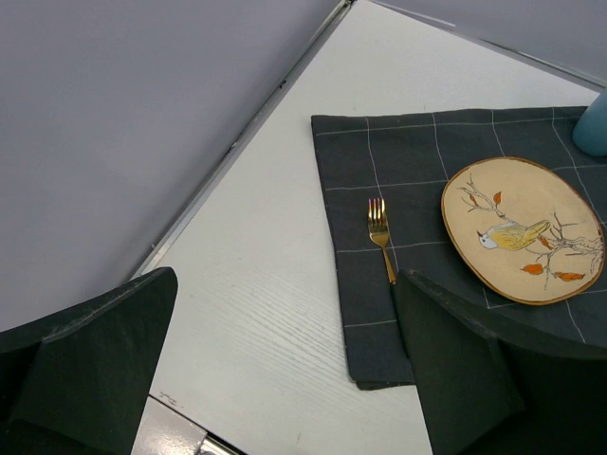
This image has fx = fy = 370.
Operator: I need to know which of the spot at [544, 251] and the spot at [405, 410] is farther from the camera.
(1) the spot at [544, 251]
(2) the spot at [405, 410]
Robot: (1) the spot at [544, 251]
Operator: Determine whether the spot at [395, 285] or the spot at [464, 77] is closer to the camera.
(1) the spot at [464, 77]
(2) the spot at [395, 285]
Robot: (2) the spot at [395, 285]
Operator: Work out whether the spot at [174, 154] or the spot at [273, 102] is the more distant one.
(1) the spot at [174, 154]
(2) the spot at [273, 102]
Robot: (2) the spot at [273, 102]
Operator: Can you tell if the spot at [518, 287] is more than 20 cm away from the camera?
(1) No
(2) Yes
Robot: (2) Yes
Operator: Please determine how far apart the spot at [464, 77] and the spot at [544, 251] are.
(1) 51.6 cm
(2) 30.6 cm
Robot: (2) 30.6 cm
